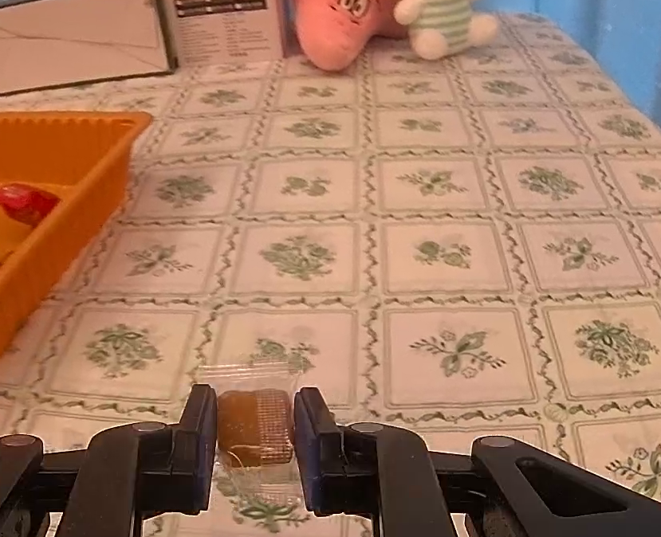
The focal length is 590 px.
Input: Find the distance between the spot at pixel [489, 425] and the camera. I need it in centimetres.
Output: 29.7
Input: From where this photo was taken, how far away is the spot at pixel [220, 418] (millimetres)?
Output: 121
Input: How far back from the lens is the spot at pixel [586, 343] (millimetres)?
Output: 333
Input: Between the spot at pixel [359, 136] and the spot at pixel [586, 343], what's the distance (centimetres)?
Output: 27.7
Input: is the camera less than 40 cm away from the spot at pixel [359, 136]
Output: No.
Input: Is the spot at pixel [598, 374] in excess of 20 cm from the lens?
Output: Yes.
